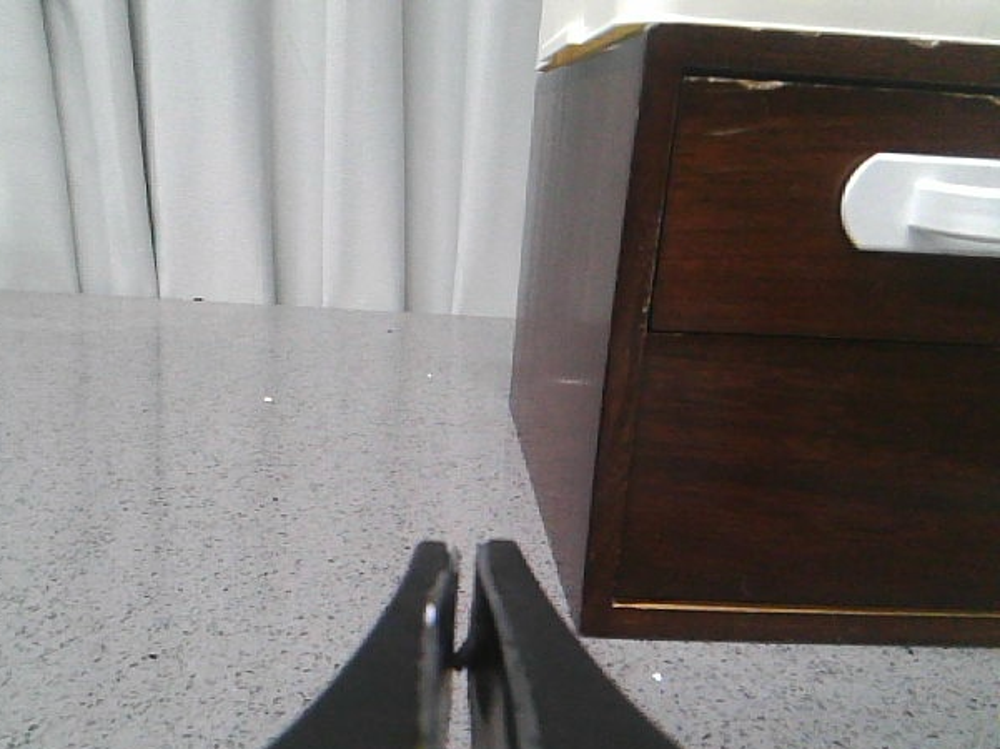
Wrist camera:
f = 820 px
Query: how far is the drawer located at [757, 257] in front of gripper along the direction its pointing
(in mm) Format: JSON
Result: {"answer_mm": 161}
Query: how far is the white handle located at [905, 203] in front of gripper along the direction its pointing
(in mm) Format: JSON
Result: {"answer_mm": 159}
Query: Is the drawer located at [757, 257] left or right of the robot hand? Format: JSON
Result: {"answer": "right"}
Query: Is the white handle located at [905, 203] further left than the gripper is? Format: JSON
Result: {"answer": false}
